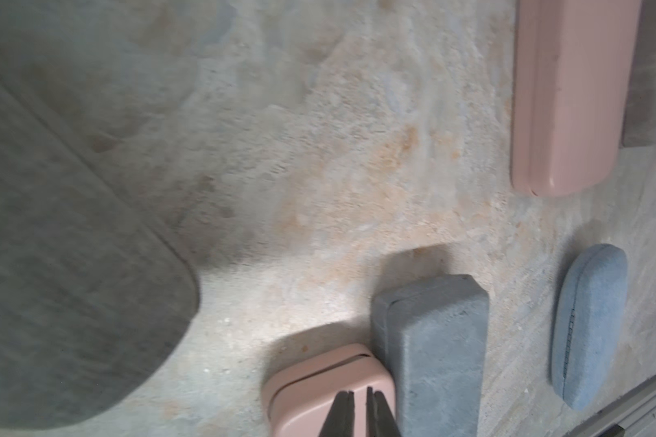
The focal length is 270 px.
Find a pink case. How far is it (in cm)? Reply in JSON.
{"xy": [577, 26], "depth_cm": 13.8}
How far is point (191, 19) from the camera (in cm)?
9.9
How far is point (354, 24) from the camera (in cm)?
12.2
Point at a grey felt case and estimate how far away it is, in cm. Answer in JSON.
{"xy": [431, 316], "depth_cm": 14.2}
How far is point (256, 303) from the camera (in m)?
0.135
